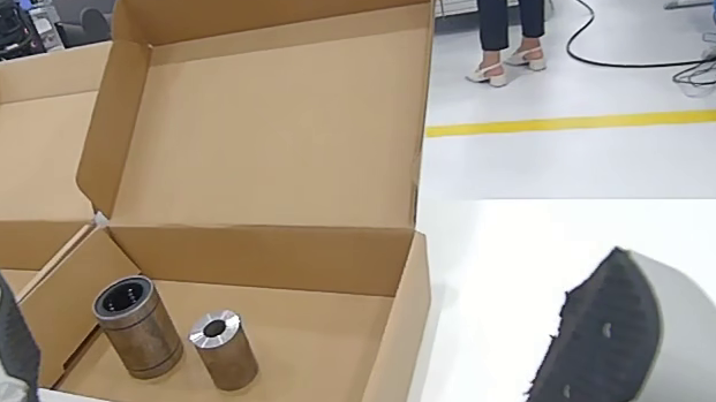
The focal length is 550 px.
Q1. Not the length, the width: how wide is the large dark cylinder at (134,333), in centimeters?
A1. 4.8 centimeters

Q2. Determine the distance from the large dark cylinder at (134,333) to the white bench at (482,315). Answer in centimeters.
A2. 26.9 centimeters

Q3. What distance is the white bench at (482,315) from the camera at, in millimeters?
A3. 423 millimeters

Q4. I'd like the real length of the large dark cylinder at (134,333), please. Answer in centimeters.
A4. 8.4 centimeters

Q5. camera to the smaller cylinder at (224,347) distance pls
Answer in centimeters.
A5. 39.2 centimeters

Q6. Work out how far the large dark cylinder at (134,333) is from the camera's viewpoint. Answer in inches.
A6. 16.6 inches

